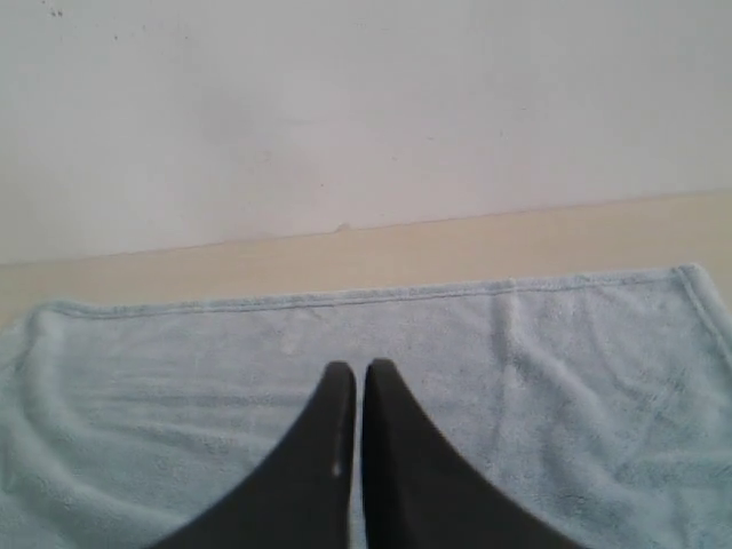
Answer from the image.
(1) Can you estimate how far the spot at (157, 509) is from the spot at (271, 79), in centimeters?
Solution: 44.7
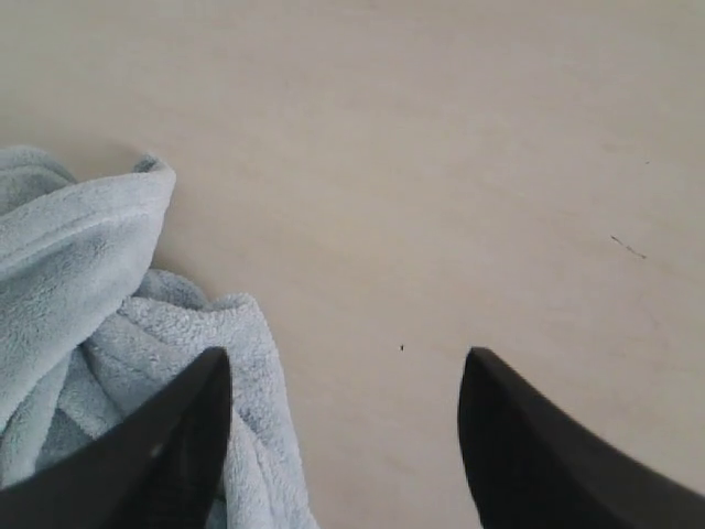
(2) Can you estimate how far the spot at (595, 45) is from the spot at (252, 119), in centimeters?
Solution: 24.9
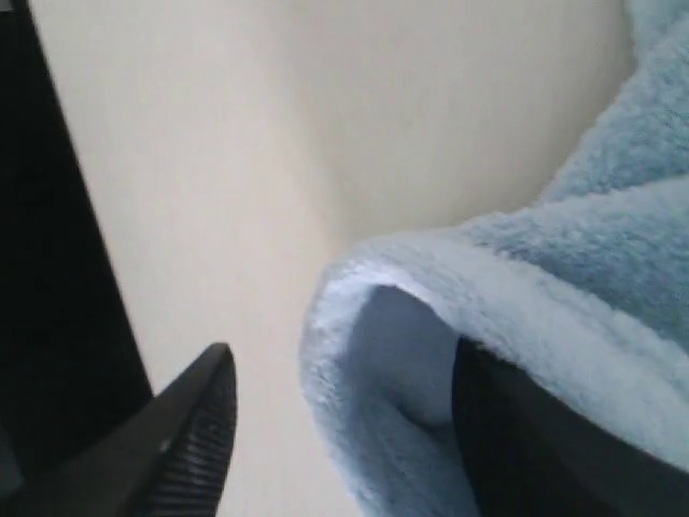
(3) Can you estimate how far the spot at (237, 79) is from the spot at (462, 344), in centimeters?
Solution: 10.7
